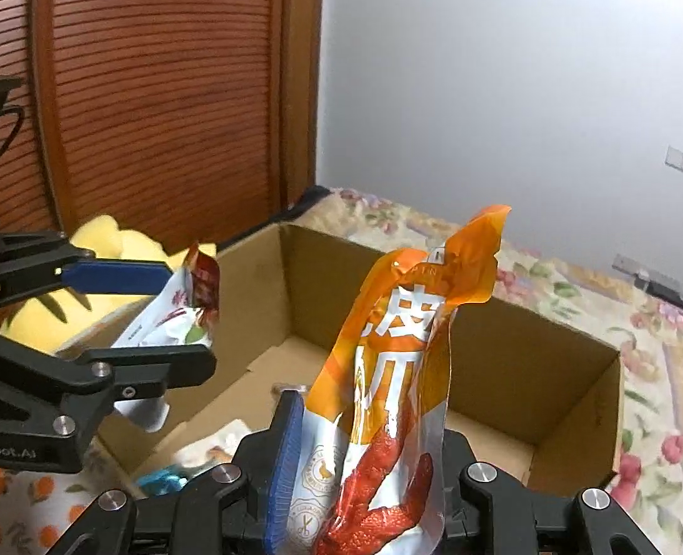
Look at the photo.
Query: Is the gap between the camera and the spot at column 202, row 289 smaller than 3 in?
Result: Nope.
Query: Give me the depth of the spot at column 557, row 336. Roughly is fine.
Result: About 24 cm from the camera.
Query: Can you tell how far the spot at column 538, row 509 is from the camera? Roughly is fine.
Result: Maybe 6 cm.
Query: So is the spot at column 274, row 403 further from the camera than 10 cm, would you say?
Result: Yep.
